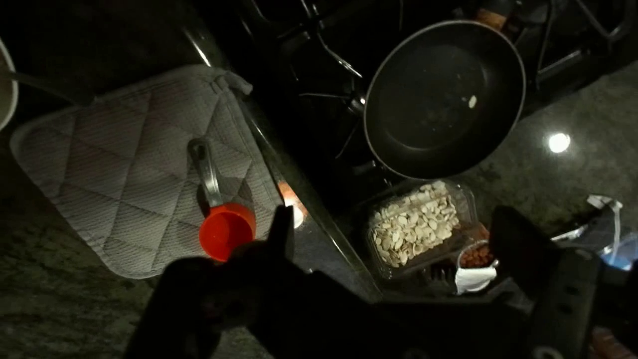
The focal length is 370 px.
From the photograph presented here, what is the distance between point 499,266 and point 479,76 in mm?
391

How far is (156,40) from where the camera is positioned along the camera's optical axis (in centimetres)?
30.6

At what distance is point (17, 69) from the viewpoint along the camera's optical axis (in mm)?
303

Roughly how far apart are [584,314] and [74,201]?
16.08 inches

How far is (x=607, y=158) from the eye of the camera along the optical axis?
0.649m

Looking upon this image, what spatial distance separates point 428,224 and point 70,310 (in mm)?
529

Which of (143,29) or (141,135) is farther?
(141,135)

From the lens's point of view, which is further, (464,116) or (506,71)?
(464,116)

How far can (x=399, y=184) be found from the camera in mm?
603

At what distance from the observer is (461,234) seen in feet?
2.094

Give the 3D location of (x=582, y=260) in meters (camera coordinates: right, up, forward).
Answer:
(0.080, -0.024, 0.112)

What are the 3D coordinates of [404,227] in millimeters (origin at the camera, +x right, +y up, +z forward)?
(141, -79, 622)

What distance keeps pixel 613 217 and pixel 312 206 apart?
0.631 metres

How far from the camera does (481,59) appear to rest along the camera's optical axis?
45.1 cm

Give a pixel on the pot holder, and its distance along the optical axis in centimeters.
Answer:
[132,165], 34.7 centimeters

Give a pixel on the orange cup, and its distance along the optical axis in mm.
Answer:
[228, 230], 361 mm

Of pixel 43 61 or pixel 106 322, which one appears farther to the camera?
pixel 106 322

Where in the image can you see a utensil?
[55,89]

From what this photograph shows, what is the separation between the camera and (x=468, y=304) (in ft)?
0.315

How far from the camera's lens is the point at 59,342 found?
0.469 m
